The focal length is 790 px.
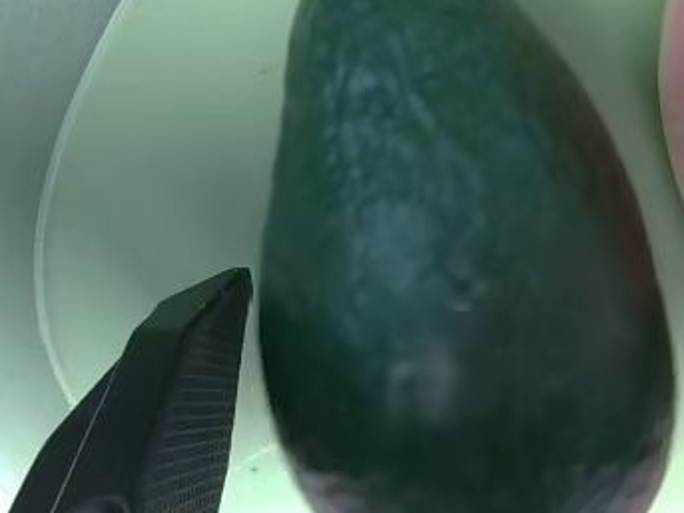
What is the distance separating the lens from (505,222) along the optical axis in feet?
0.33

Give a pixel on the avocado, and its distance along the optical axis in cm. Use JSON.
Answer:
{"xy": [459, 346], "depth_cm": 10.1}

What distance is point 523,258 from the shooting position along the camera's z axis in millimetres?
101

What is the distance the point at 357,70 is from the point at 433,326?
3.6 centimetres

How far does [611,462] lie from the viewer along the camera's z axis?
106 mm

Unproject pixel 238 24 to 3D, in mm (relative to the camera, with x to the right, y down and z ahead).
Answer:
(-16, -35, 122)

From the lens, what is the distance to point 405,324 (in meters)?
0.10

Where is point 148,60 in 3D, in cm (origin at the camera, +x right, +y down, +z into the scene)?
(-2.9, -3.0, 12.3)

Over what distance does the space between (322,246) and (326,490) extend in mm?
36

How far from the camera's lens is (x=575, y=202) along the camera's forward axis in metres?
0.10

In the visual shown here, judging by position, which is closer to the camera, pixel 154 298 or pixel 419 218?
pixel 419 218

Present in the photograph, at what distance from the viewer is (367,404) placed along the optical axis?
10.6 cm

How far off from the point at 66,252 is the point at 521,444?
0.08m

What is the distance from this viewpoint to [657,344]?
112 millimetres

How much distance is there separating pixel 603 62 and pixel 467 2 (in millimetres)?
47

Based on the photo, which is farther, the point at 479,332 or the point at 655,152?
the point at 655,152

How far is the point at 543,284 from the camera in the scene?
0.333 feet
